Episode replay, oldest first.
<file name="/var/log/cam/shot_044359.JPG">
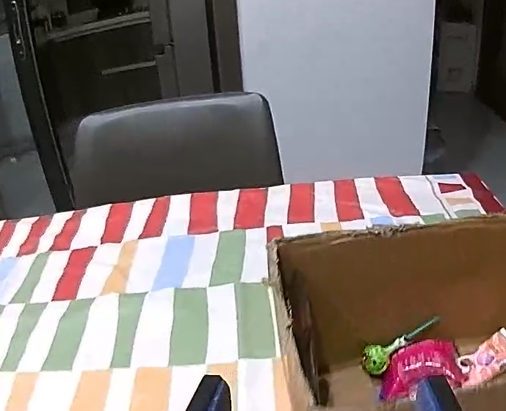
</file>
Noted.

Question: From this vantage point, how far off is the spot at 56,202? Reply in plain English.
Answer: The camera depth at the spot at 56,202 is 66.4 inches.

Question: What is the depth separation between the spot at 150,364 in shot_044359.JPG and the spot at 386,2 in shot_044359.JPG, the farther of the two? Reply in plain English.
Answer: From the camera, the spot at 386,2 in shot_044359.JPG is more distant than the spot at 150,364 in shot_044359.JPG by 31.8 inches.

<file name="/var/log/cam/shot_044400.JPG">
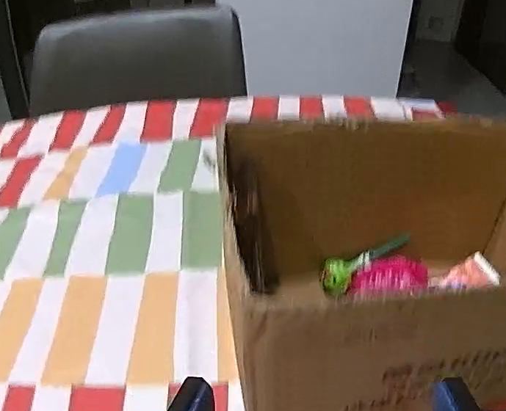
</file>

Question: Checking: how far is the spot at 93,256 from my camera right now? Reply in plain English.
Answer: In camera coordinates, the spot at 93,256 has a depth of 15.6 inches.

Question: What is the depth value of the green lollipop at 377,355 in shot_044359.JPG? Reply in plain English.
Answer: Along the camera's viewing axis, the green lollipop at 377,355 in shot_044359.JPG is 13.7 inches out.

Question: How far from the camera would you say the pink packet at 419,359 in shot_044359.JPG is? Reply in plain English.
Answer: As far as I can tell, the pink packet at 419,359 in shot_044359.JPG is 12.9 inches from the camera.

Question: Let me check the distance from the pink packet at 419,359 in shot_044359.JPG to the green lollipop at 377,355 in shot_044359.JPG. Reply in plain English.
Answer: The real-world distance between the pink packet at 419,359 in shot_044359.JPG and the green lollipop at 377,355 in shot_044359.JPG is approximately 1.5 inches.

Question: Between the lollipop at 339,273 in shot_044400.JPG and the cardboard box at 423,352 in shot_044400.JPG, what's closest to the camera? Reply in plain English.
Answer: Between the lollipop at 339,273 in shot_044400.JPG and the cardboard box at 423,352 in shot_044400.JPG, the one that comes first in depth is the cardboard box.

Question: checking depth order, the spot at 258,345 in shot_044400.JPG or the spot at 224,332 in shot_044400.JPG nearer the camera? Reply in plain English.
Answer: Of the spot at 258,345 in shot_044400.JPG and the spot at 224,332 in shot_044400.JPG, nearest the camera position is the spot at 258,345 in shot_044400.JPG.

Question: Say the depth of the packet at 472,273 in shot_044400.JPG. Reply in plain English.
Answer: As far as I can tell, the packet at 472,273 in shot_044400.JPG is 12.9 inches from the camera.

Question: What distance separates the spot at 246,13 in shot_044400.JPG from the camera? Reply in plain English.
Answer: The estimated depth of the spot at 246,13 in shot_044400.JPG from the camera is 50.2 inches.

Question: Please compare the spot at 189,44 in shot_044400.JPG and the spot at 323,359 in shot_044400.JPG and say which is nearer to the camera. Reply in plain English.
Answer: Between the spot at 189,44 in shot_044400.JPG and the spot at 323,359 in shot_044400.JPG, the one that comes first in depth is the spot at 323,359 in shot_044400.JPG.

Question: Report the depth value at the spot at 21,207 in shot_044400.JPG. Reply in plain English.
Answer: In camera coordinates, the spot at 21,207 in shot_044400.JPG has a depth of 18.1 inches.

